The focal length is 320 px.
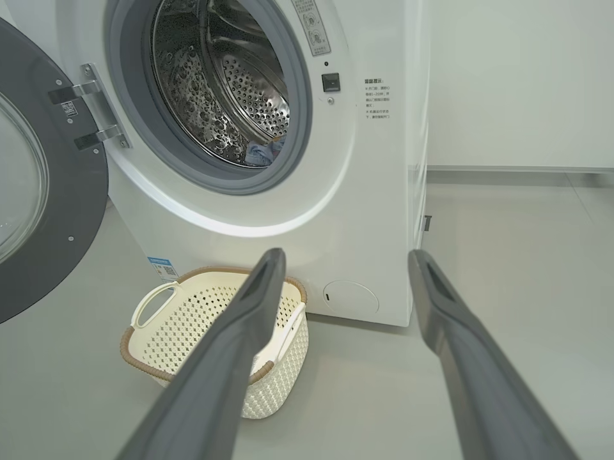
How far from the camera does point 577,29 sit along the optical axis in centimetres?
69.0

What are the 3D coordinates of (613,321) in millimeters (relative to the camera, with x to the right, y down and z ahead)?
(571, 168, 518)

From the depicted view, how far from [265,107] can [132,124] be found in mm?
341

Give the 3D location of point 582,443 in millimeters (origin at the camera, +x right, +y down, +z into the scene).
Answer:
(380, 295, 371)

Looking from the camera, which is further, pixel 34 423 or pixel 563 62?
pixel 563 62

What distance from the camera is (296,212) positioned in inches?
20.67

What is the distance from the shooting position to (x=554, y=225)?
779 mm

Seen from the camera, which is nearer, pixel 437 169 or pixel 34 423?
pixel 34 423

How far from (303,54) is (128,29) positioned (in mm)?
262

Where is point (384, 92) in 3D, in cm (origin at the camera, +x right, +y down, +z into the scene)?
(8.8, -15.7, 36.6)

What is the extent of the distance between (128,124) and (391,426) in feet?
2.10

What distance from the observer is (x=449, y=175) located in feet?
3.63

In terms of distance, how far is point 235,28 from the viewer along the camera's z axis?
0.74 meters

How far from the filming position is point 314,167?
47.0 cm

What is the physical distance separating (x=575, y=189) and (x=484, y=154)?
30.6 cm

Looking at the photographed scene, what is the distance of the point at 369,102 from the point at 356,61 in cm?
4.5

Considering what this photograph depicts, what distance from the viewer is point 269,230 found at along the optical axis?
0.56 meters

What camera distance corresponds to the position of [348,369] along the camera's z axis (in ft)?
1.81

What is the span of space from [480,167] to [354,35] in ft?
2.54

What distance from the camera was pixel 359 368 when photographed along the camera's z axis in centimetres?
54.9

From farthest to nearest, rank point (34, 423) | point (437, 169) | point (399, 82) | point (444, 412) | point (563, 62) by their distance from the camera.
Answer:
point (437, 169), point (563, 62), point (34, 423), point (444, 412), point (399, 82)

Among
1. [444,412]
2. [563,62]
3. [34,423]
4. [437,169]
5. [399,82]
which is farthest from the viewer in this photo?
[437,169]

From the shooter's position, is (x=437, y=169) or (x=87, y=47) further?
(x=437, y=169)
